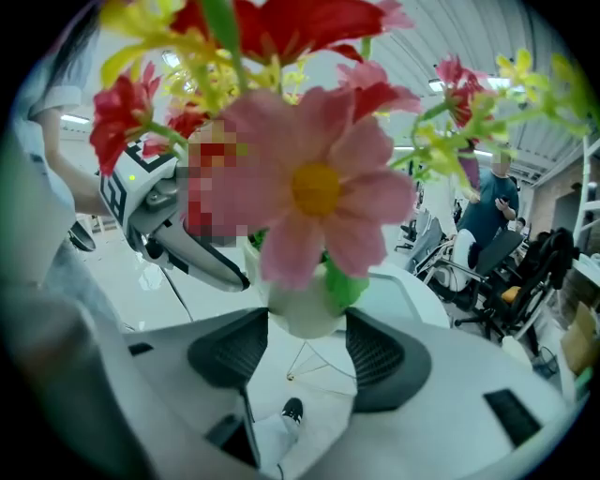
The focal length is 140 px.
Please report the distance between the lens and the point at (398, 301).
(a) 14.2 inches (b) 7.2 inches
(a)
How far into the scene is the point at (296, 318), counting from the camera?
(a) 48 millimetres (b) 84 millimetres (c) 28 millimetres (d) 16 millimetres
(b)
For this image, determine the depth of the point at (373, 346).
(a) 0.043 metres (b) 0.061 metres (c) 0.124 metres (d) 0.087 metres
(b)
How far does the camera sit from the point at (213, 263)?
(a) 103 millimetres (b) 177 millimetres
(a)
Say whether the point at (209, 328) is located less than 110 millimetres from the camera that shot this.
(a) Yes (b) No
(a)
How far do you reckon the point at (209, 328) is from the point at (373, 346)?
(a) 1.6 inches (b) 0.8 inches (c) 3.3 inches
(c)
